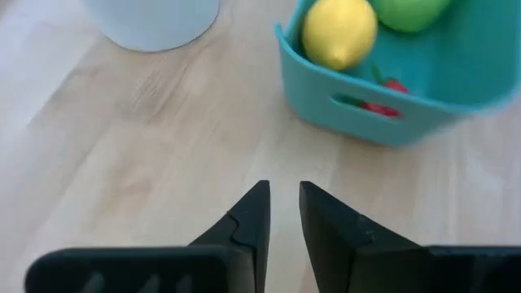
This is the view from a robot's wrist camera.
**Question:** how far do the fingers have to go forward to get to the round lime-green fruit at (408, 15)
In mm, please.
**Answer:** About 86 mm.

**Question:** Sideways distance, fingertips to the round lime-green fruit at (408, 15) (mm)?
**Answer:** Right: 81 mm.

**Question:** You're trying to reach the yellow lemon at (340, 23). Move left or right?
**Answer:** Right.

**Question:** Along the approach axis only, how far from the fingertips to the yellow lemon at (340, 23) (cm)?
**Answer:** About 6.1 cm.

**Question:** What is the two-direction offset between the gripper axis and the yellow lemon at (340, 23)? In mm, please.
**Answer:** Right: 32 mm, up: 71 mm.

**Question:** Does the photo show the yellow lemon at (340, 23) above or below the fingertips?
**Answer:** Above.

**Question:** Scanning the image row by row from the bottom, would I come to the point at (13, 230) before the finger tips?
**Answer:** Yes.

